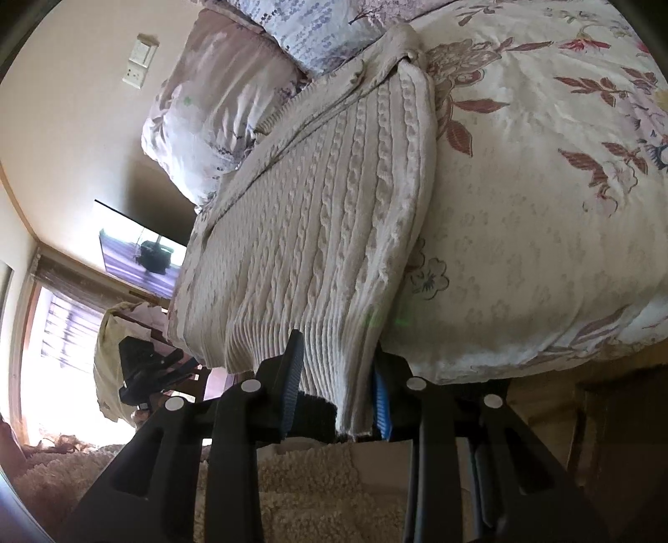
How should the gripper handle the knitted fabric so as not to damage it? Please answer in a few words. Grip gently, avoiding snagged stitches.
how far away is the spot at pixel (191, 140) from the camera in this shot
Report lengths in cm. 49.4
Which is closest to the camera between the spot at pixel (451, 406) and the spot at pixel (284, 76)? spot at pixel (451, 406)
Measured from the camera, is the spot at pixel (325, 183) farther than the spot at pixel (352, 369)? Yes
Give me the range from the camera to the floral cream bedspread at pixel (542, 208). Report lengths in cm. 8.3
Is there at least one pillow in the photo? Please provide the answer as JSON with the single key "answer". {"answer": "yes"}
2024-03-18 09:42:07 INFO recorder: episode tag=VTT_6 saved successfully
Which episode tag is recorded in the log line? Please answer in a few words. VTT_6
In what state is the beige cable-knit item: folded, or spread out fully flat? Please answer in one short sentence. The beige cable-knit item is folded.
